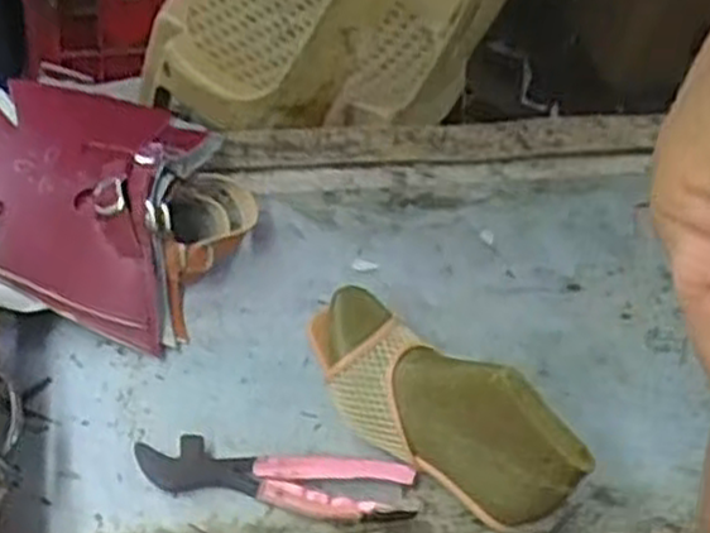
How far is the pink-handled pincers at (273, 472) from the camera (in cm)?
68.6
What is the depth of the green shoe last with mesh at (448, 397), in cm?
67.9
